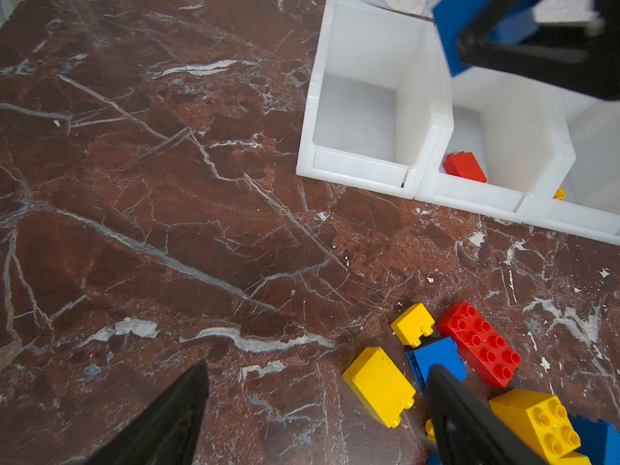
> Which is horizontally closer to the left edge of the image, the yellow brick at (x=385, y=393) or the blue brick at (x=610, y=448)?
the yellow brick
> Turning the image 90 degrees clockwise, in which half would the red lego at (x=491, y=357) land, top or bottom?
bottom
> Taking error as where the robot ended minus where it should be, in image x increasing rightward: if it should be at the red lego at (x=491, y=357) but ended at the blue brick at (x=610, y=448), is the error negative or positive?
positive
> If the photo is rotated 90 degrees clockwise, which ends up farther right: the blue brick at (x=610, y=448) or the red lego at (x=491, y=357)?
the red lego
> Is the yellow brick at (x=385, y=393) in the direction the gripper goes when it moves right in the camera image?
yes
